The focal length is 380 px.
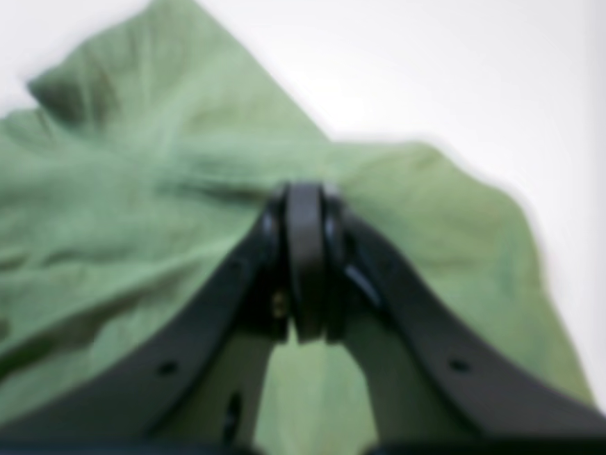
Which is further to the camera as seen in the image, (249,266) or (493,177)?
(493,177)

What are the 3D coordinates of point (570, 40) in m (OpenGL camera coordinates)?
(0.150, 0.105, -0.208)

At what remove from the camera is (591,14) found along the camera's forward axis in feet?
0.692

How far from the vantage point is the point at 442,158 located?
0.648ft

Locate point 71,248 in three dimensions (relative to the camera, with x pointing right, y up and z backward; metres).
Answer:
(-0.123, -0.011, -0.206)

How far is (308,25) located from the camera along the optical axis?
0.772ft

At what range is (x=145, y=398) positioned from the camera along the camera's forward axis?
0.051 meters

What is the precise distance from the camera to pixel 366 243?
90 mm

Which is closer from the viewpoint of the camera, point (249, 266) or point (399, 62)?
point (249, 266)

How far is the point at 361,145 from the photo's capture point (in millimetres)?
204

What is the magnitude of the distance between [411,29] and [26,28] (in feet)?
0.837

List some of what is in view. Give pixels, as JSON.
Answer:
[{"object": "shirt", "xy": [45, 216]}]

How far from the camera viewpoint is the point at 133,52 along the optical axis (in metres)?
0.248

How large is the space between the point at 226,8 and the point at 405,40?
11.5 centimetres

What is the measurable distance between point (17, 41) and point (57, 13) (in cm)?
3.3

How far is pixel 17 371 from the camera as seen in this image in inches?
7.55

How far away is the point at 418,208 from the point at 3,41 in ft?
0.967
